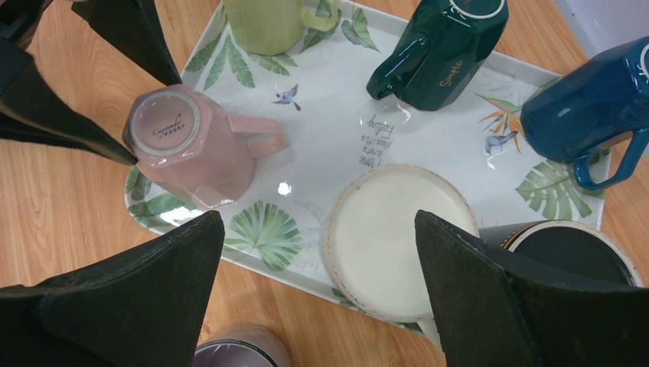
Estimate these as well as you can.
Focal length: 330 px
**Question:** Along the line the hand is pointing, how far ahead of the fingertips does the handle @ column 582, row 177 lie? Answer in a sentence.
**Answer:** The axial distance from the jaws to the handle @ column 582, row 177 is 13.3 centimetres.

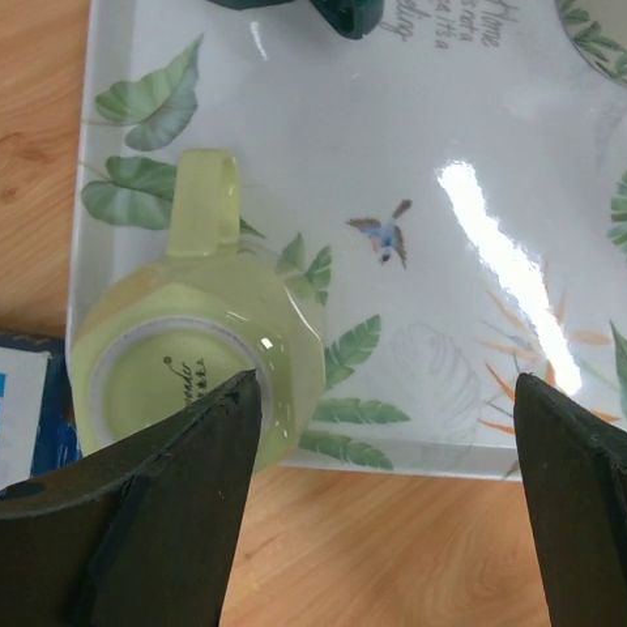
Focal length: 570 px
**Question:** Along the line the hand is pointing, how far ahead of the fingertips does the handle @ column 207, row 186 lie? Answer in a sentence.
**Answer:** The axial distance from the jaws to the handle @ column 207, row 186 is 7.7 centimetres.

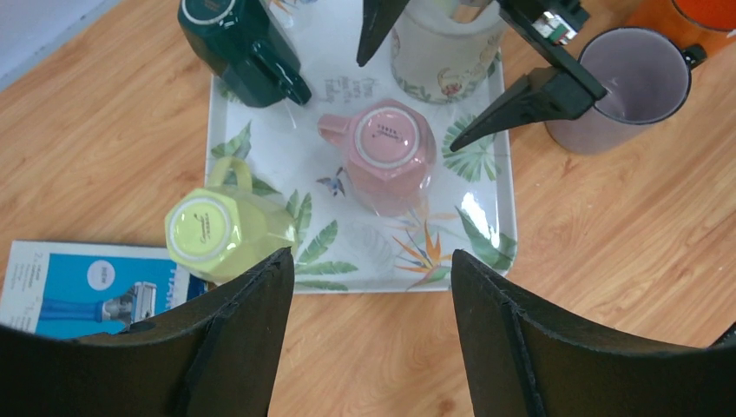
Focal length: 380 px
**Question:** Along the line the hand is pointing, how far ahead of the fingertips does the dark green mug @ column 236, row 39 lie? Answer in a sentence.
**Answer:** The axial distance from the jaws to the dark green mug @ column 236, row 39 is 22.9 centimetres.

